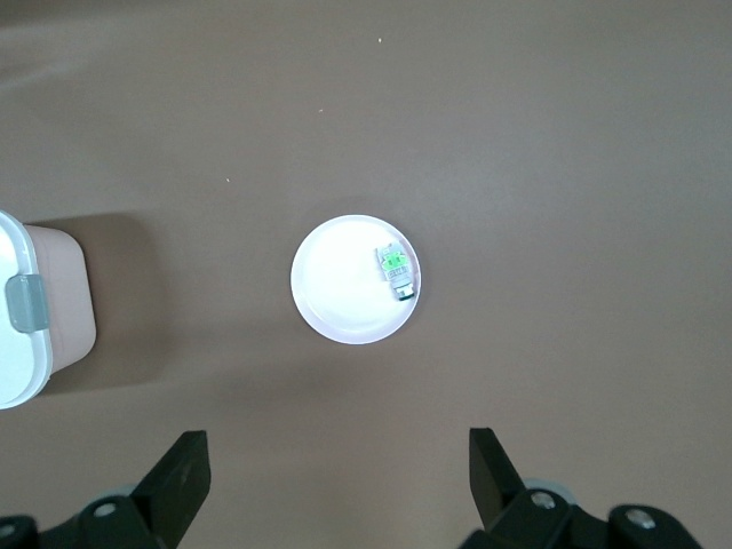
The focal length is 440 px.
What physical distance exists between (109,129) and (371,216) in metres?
0.402

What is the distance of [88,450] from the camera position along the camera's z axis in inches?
26.47

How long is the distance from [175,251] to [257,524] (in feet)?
1.430

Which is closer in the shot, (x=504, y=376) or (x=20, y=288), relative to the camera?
(x=20, y=288)

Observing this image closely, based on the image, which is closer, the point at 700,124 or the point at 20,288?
the point at 20,288

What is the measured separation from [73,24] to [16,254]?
1.184 ft

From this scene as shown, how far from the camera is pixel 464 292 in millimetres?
647

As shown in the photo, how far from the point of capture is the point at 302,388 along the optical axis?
661 mm

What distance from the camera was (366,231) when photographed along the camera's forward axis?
63.6 centimetres

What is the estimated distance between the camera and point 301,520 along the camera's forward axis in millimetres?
676

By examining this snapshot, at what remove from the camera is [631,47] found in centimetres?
62.0

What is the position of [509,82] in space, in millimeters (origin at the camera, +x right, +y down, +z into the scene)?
(200, -275, 626)

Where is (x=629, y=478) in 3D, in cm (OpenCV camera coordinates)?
(39.5, 30.6, 66.3)

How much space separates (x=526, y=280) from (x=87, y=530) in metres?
0.623

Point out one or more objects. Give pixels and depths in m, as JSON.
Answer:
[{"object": "white lidded box", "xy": [29, 309], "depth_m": 0.496}, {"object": "pink plate", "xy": [336, 286], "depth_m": 0.643}]

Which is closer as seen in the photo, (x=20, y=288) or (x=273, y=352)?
(x=20, y=288)

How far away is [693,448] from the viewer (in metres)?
0.658

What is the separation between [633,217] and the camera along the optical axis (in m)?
0.636
